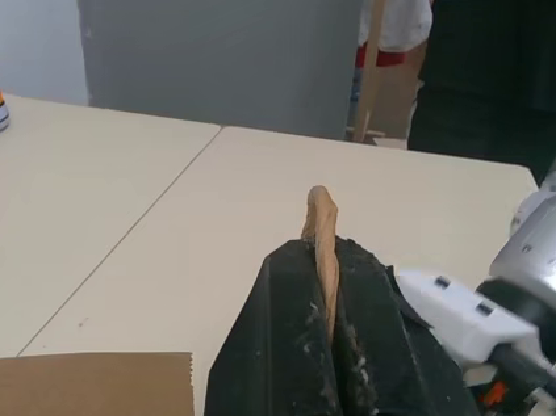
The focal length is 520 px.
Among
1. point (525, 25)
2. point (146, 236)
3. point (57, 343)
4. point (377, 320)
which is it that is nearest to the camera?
point (377, 320)

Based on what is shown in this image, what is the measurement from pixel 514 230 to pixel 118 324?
251 mm

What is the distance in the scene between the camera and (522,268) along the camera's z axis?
23.4 cm

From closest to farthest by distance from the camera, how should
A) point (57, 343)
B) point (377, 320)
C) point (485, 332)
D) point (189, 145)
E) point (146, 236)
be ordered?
point (377, 320) → point (485, 332) → point (57, 343) → point (146, 236) → point (189, 145)

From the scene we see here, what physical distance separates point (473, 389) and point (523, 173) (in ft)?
1.400

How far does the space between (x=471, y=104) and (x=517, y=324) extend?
0.802 m

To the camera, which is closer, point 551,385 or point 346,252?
point 346,252

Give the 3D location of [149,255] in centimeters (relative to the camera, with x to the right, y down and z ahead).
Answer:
(-10.2, 3.8, 41.5)

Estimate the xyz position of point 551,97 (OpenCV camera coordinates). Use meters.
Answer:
(0.465, -0.188, 0.884)

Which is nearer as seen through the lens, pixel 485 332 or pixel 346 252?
pixel 346 252

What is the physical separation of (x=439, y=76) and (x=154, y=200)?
630mm

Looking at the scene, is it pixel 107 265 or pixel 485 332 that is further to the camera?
pixel 107 265

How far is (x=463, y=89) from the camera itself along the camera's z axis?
0.910 metres

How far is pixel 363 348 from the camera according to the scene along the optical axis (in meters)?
0.062

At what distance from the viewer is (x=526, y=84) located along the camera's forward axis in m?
0.880

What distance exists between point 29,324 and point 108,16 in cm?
69.7

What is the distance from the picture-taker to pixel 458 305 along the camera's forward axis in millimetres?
191

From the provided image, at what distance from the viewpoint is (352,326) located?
65mm

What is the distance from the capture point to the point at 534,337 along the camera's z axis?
0.189m

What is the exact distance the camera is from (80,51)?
0.906 metres

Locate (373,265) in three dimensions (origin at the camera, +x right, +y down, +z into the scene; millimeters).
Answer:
(14, 9, 78)

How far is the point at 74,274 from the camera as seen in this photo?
15.29 inches

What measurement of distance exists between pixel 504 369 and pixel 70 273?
0.313 meters
